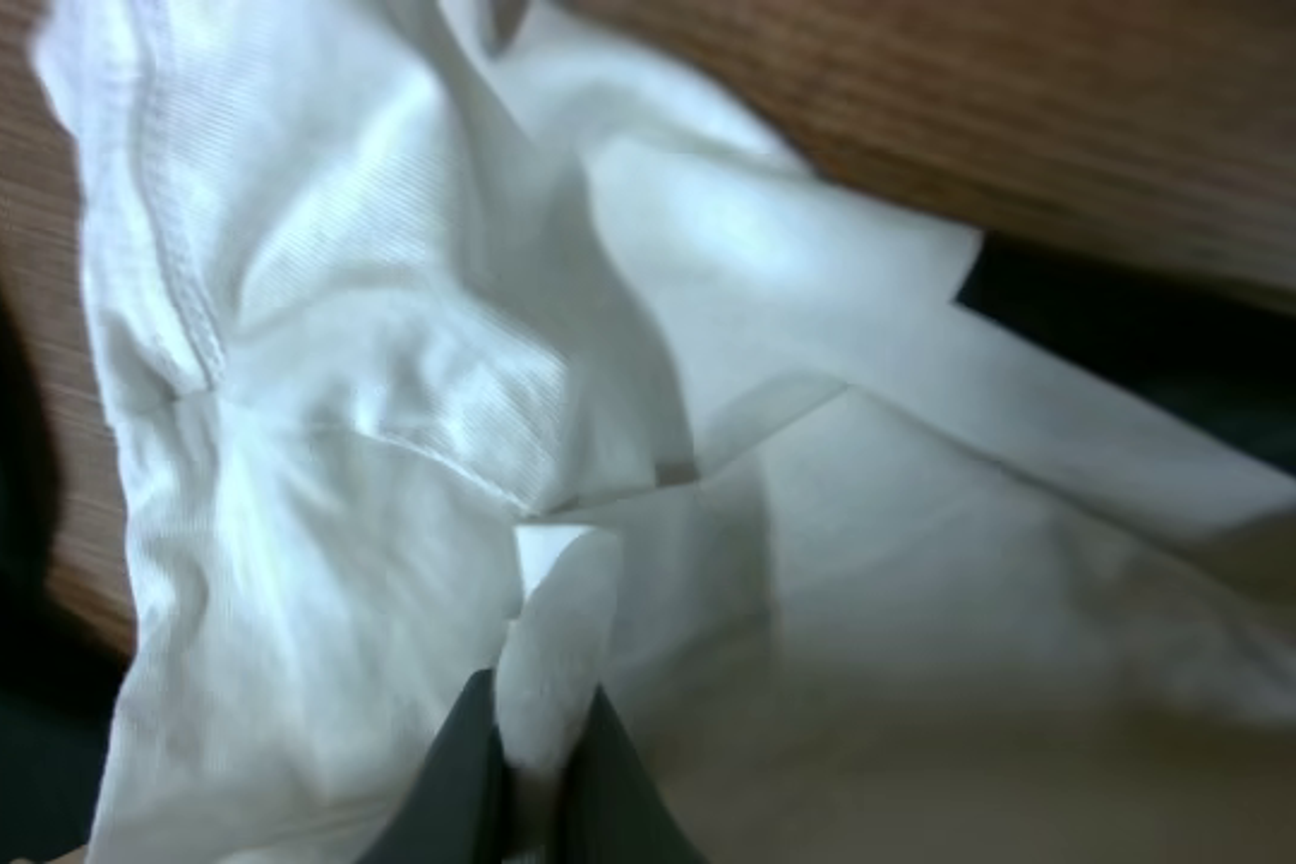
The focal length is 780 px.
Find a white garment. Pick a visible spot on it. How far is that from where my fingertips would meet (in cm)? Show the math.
Where the fingertips would meet: pixel (533, 709), depth ≈ 9.5 cm
White garment: pixel (495, 301), depth ≈ 12.1 cm
Forward = object depth − fingertip depth = 12.1 − 9.5 = 2.6 cm
Right of the fingertips ≈ -0.6 cm
Down from the fingertips ≈ -5.4 cm
Straight-line distance = √(forward² + right² + down²) = √(2.6² + (-0.6)² + (-5.4)²) = 6.0 cm
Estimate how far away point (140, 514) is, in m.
0.159
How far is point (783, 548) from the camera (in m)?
0.132
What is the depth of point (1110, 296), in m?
0.107
